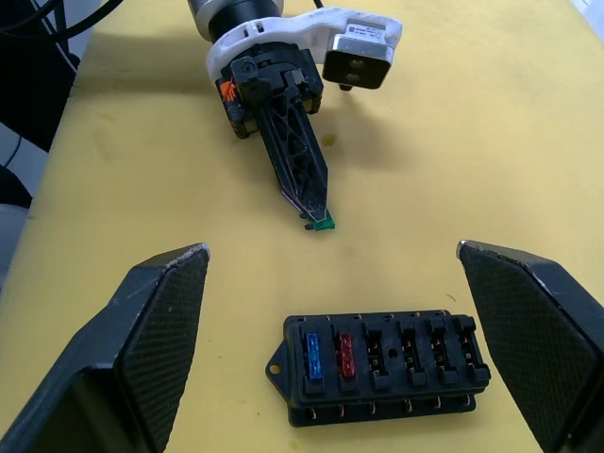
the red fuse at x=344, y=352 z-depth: 171 millimetres
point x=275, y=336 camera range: 198 millimetres
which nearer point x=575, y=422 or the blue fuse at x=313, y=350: Point x=575, y=422
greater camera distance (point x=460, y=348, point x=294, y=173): Point x=294, y=173
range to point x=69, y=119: 254 millimetres
